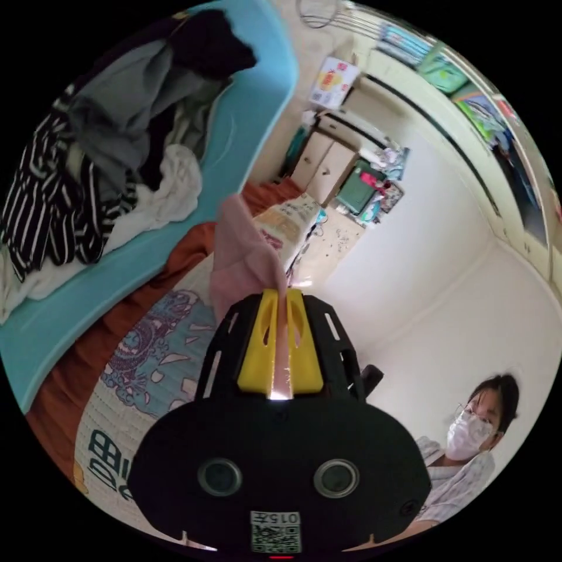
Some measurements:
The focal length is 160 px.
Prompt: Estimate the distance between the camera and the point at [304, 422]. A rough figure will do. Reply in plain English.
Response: It's 4 centimetres away.

